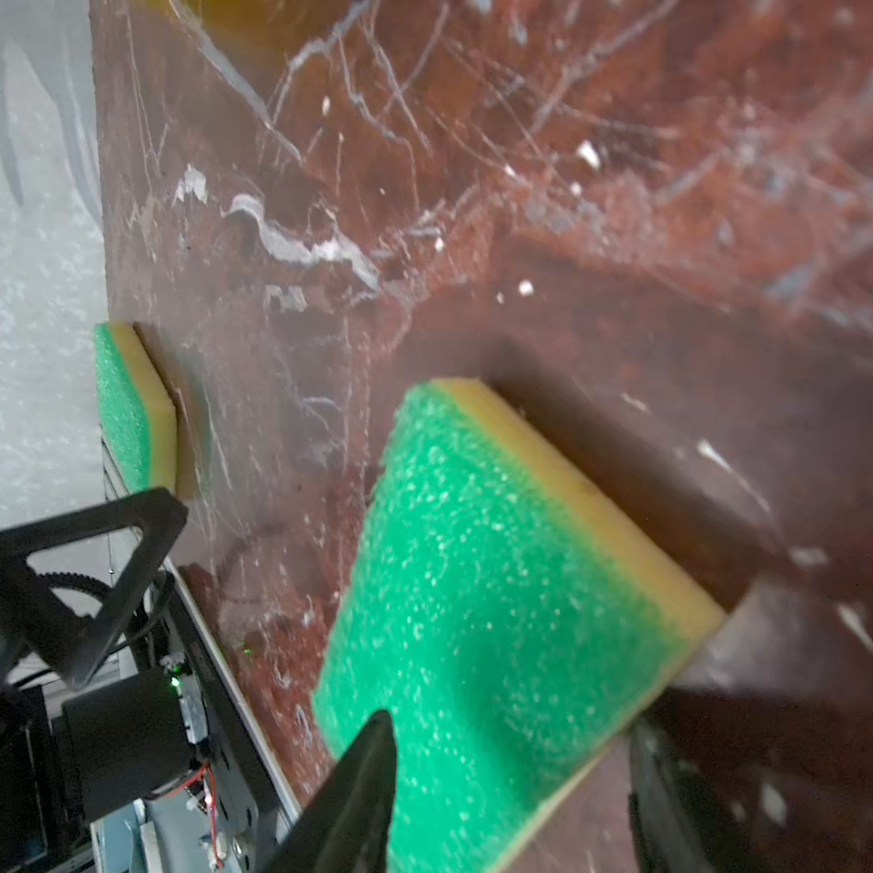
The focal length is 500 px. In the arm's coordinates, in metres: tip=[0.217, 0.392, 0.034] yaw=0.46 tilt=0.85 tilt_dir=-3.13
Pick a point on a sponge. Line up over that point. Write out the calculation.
Sponge: pixel (521, 621)
Spot straight below the gripper: (503, 732)
Offset right in the image ≈ 0.004 m
Offset up in the image ≈ 0.021 m
Image right, in the arm's axes = (cos(yaw), sin(yaw)) = (cos(0.46), sin(0.46)) = (0.896, 0.444)
Image up, in the arm's axes = (-sin(yaw), cos(yaw)) = (-0.444, 0.896)
Move = offset right · image right + offset up · image up = 0.004 · (0.896, 0.444) + 0.021 · (-0.444, 0.896) = (-0.006, 0.021) m
Target = tip + move = (0.217, 0.392) + (-0.006, 0.021) = (0.211, 0.413) m
Distance to move = √((-0.006)² + 0.021²) = 0.022 m
Already lined up (within 0.02 m)? 0.022 ≥ 0.02, so no
